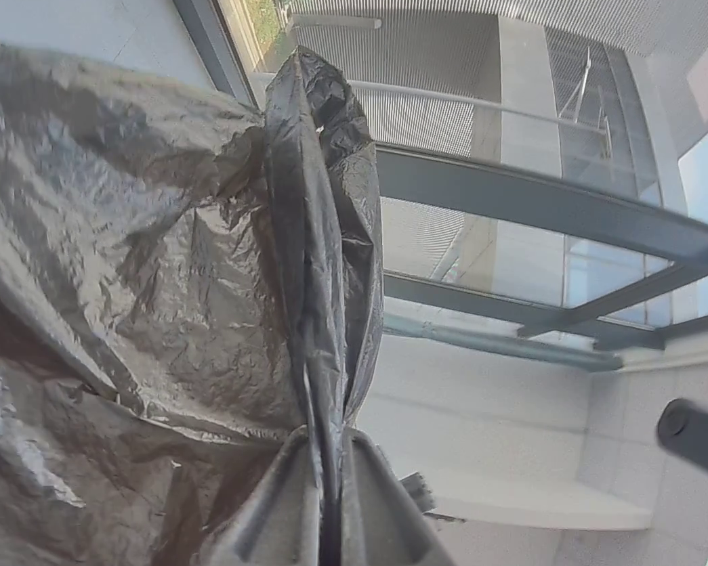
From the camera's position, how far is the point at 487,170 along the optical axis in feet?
3.584

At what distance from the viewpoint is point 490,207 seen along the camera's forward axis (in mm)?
1114

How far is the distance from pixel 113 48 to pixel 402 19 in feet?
2.081

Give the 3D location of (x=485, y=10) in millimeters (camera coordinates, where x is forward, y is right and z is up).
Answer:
(612, 299, 579)

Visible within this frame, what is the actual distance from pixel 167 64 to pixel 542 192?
1159mm

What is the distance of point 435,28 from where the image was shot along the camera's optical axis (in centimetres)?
68.4

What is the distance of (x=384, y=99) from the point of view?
95.9 cm

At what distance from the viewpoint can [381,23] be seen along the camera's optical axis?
0.703 m

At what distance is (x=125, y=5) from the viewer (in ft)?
1.582

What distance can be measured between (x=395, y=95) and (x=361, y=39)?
0.209m

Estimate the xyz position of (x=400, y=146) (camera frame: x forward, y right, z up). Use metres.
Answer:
(1.131, 0.160, 0.455)

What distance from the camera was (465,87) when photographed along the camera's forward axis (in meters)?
0.851

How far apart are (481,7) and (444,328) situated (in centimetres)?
290.0

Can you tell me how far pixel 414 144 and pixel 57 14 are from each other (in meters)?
1.031

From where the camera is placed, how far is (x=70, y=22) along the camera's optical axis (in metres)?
0.387

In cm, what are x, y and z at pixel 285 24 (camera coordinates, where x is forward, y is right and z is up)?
(73.9, -16.2, 65.2)

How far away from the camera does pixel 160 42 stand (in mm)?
617
